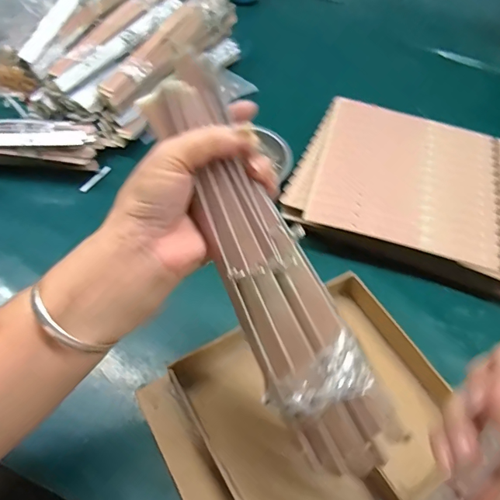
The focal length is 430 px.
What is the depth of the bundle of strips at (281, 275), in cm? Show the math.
Edges: (158, 85), (367, 473)
True size ≈ 29.2 cm
Size in pixels = √((367 − 158)² + (473 − 85)²) = 441 px
Depth = focal length × true size / size in pixels = 430 × 29.2 / 441 = 28.5 cm
